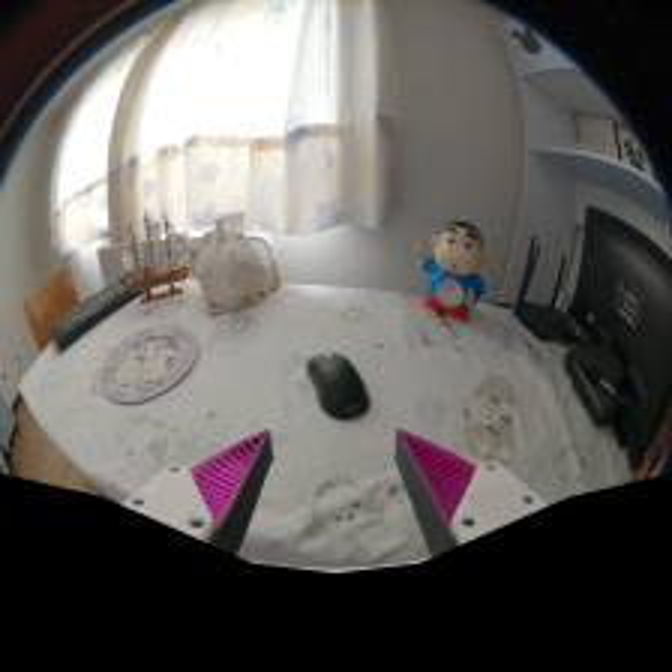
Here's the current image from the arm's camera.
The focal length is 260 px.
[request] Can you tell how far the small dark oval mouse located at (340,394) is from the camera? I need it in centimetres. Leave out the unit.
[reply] 34.8
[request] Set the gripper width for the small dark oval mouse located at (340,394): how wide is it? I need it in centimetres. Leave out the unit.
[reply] 5.9
